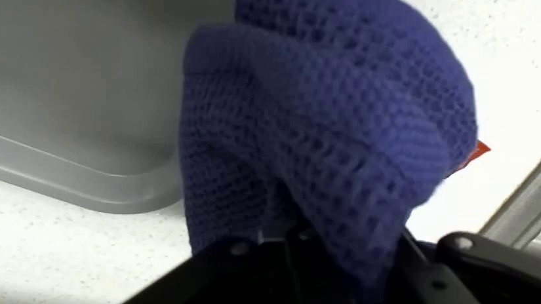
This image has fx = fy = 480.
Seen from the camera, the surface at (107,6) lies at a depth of 23.1cm.
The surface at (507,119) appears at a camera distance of 30.0cm.
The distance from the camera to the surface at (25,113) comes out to 26.3cm.
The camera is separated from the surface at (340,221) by 11.4cm.
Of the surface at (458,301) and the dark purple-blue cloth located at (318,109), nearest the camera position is the surface at (458,301).
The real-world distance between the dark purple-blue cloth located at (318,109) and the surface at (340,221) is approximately 2.7cm.
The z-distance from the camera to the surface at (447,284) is 10.1cm.
